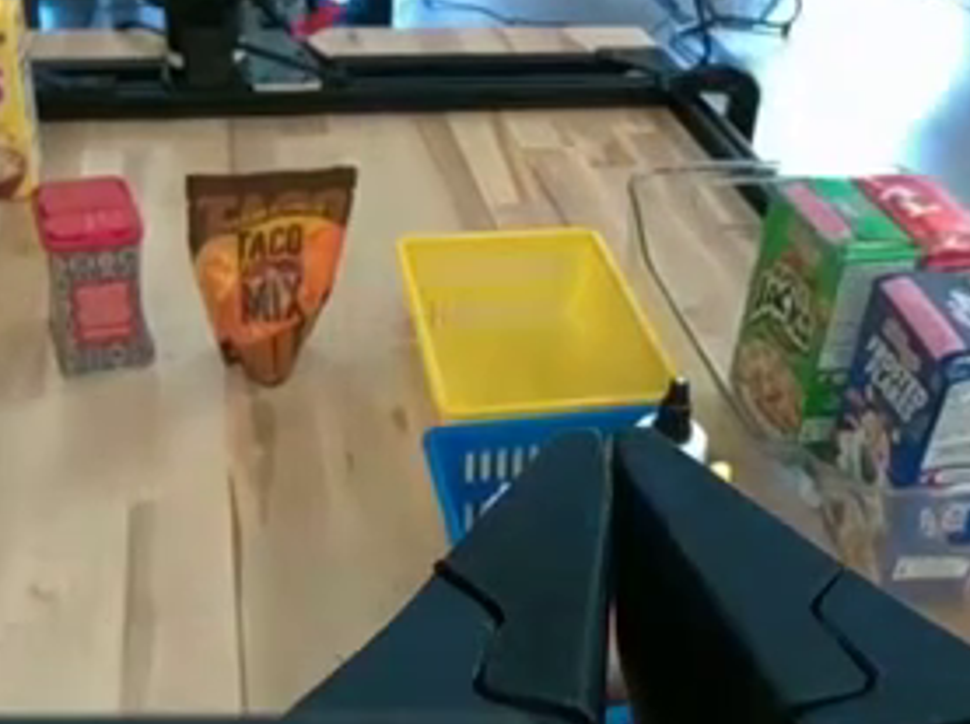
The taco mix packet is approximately 6.6 centimeters in width.
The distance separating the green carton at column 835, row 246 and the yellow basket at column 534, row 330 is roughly 19.1 centimeters.
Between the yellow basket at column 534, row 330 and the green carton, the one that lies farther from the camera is the yellow basket.
